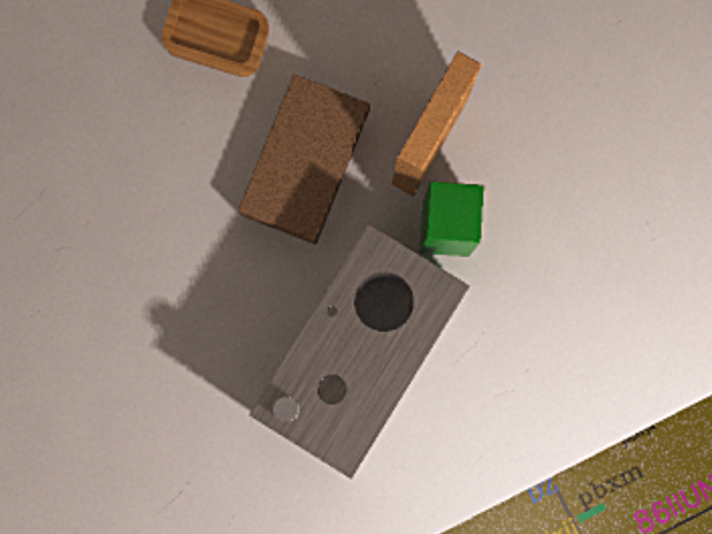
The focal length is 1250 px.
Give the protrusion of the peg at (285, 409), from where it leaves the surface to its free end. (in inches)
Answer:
0.8 inches.
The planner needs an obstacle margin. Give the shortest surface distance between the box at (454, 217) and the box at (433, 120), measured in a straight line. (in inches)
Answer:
0.3 inches.
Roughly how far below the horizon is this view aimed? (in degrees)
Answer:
84°.
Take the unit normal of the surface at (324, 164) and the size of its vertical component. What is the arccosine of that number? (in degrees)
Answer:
0°.
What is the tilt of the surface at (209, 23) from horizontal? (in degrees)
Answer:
0°.
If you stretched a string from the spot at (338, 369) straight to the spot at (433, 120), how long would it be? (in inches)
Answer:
7.7 inches.
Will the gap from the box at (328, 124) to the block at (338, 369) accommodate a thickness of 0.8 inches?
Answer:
Yes.
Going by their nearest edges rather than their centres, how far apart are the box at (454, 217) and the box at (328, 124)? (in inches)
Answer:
2.6 inches.
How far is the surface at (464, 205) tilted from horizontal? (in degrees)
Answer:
0°.
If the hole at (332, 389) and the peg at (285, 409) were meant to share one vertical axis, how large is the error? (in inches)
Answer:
1.4 inches.
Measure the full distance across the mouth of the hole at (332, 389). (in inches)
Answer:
0.9 inches.
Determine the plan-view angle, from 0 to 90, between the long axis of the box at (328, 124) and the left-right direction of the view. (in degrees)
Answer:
69°.
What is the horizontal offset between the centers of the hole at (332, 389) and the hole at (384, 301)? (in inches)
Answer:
3.0 inches.
